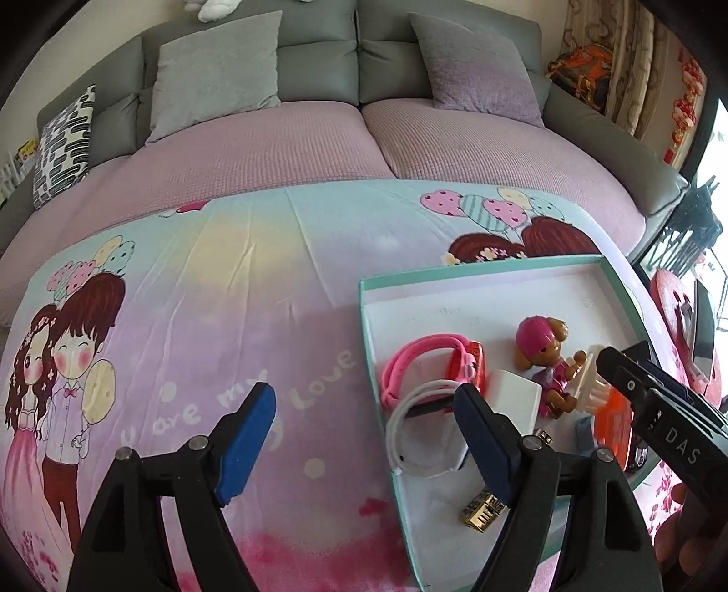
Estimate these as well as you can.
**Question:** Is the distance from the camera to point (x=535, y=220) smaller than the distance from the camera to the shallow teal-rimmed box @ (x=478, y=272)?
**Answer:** No

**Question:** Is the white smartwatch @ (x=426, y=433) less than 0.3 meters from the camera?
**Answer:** Yes

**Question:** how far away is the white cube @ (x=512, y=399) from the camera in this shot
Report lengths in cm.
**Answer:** 15.8 centimeters

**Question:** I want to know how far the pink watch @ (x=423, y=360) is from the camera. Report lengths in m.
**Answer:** 0.201 meters

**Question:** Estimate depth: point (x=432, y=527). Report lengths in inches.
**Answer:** 5.4 inches

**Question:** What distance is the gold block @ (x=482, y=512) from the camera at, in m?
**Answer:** 0.129 meters

